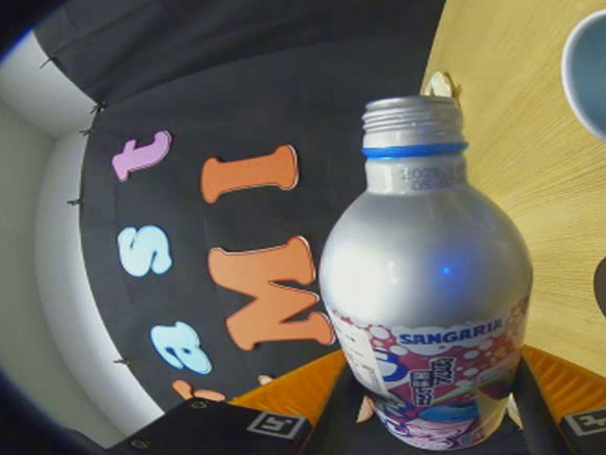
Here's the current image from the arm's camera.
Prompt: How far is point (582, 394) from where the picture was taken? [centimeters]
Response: 6.4 centimeters

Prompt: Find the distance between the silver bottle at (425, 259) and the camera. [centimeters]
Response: 7.5 centimeters

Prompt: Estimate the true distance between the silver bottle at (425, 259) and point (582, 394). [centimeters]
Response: 7.2 centimeters

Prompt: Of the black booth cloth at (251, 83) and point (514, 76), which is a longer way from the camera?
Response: the black booth cloth at (251, 83)

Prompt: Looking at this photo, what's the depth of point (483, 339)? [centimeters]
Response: 7.5 centimeters

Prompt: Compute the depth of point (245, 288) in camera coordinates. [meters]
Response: 0.733 meters

